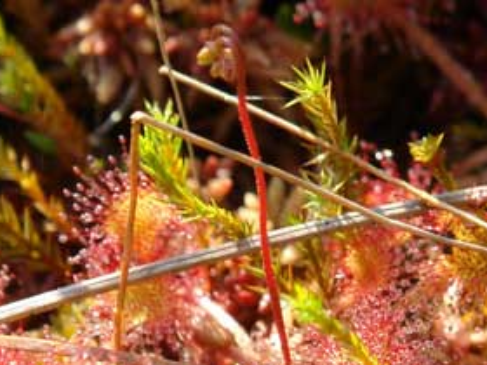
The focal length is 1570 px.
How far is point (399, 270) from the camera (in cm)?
16.3
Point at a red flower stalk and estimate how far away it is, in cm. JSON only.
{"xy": [237, 73], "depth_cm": 15.1}
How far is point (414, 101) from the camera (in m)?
0.208
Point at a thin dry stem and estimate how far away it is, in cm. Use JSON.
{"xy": [127, 233], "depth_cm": 15.6}
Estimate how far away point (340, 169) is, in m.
0.168
